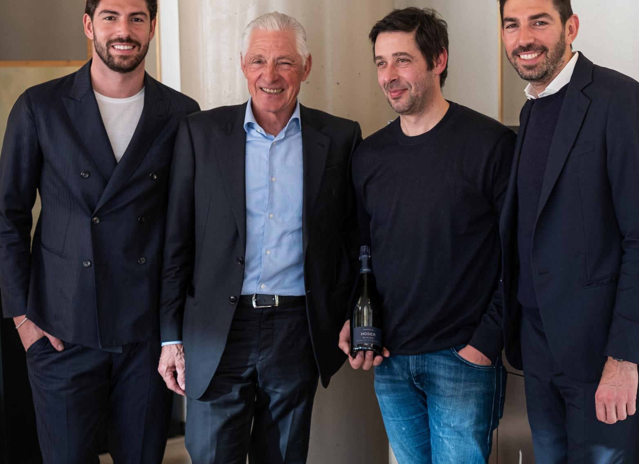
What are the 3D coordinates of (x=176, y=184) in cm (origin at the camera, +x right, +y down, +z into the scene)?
(-44, -15, 253)

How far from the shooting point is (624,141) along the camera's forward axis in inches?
78.5

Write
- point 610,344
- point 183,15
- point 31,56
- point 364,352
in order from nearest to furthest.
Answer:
point 610,344 < point 364,352 < point 183,15 < point 31,56

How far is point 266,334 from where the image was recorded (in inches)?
98.9

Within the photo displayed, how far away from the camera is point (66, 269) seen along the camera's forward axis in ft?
8.40

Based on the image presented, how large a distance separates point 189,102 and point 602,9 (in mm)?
1436

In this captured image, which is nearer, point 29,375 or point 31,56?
point 29,375

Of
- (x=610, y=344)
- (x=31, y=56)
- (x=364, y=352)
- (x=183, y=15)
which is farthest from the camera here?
(x=31, y=56)

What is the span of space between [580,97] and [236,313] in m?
1.16

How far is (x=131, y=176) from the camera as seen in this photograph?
99.9 inches

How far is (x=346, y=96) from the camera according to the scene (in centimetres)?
305

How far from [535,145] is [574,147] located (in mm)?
141

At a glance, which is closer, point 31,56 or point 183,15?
point 183,15

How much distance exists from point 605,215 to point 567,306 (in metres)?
0.25

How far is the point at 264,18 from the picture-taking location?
253 centimetres

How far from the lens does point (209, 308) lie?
8.13ft

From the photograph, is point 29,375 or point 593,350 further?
point 29,375

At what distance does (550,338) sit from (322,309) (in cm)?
71

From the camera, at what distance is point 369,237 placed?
8.60 ft

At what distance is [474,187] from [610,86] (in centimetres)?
49

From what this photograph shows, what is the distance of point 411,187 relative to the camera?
2421 mm

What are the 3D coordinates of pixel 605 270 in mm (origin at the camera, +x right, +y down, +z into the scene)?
(723, 97, 2079)

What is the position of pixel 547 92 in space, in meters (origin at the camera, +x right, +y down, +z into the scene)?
(0.61, -0.37, 2.19)
